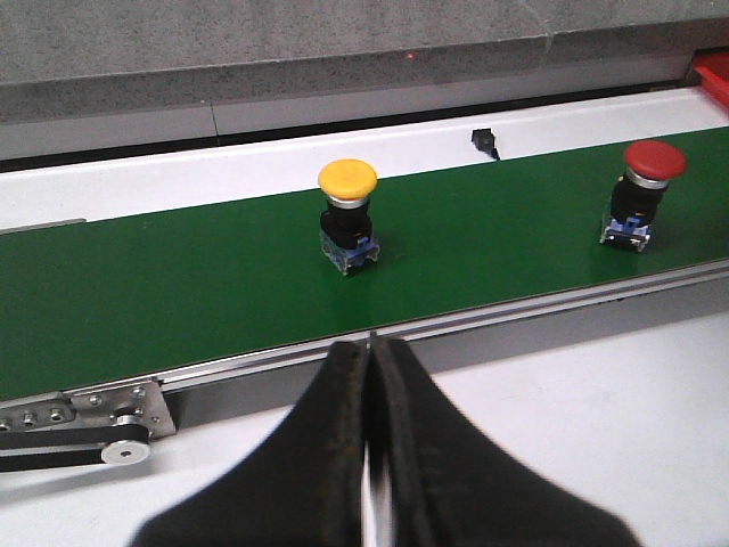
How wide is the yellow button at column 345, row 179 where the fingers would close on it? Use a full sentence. In reality, the yellow button at column 345, row 179 is 0.036 m wide.
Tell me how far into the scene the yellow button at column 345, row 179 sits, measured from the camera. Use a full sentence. The camera sees the yellow button at column 345, row 179 at a depth of 0.341 m.
